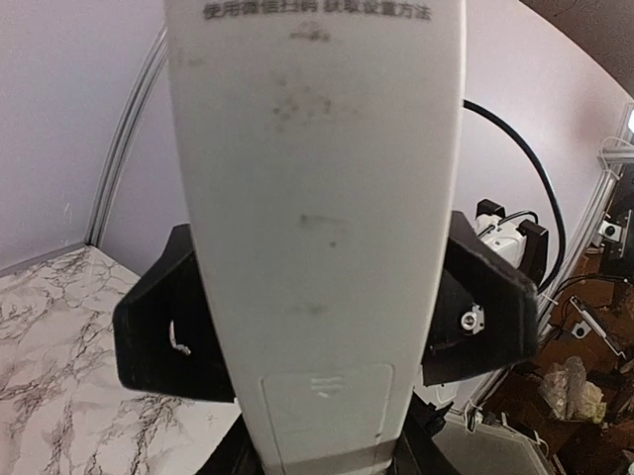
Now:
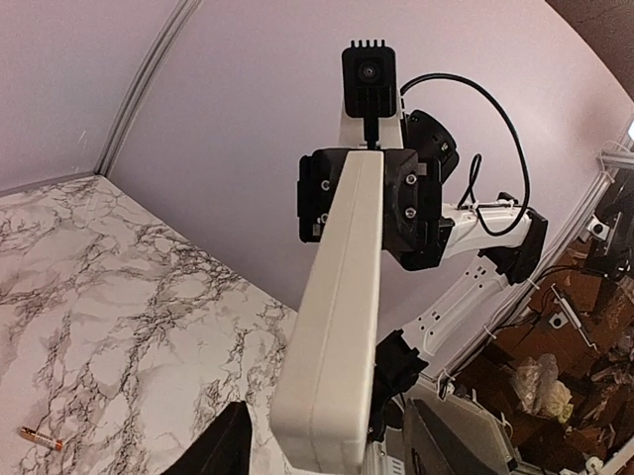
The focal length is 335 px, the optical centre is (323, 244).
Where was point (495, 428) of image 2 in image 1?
[530, 450]
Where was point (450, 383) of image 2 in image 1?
[477, 413]
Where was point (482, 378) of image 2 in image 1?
[510, 392]
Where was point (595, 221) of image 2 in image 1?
[606, 223]
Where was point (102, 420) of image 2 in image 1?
out of view
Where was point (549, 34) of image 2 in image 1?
[530, 35]
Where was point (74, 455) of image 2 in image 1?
out of view
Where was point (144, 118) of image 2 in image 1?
[127, 182]
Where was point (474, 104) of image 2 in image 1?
[464, 123]
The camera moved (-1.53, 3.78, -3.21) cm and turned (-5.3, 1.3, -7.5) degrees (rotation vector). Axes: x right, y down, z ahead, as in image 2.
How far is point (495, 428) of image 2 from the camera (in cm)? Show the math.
Match in image 1: (530, 450)
Lens distortion: too large to triangulate
Estimated depth ≈ 75.3 cm
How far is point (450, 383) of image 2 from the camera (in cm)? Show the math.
Match in image 1: (477, 413)
Lens distortion: too large to triangulate
Estimated depth ≈ 79.8 cm
